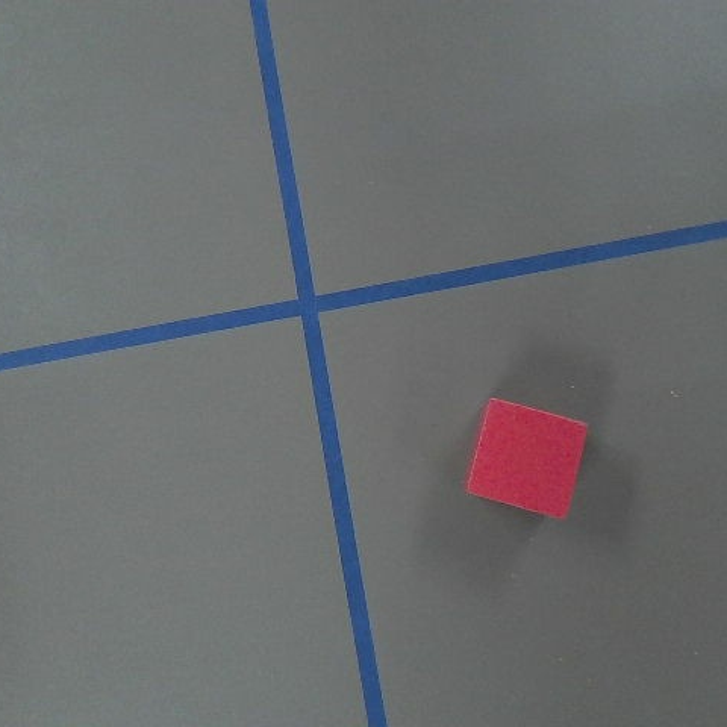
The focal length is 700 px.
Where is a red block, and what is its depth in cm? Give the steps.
Position in the image: (529, 447)
Edges: (476, 445), (577, 471)
Apparent span = √((577 − 476)² + (471 − 445)²) = 104 px
Physical span ≈ 5.2 cm
Depth = focal length × physical span ÷ apparent span = 700 × 5.2 ÷ 104 = 35.0 cm
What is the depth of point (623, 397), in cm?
40.4
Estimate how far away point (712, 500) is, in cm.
39.6
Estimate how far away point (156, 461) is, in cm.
41.1
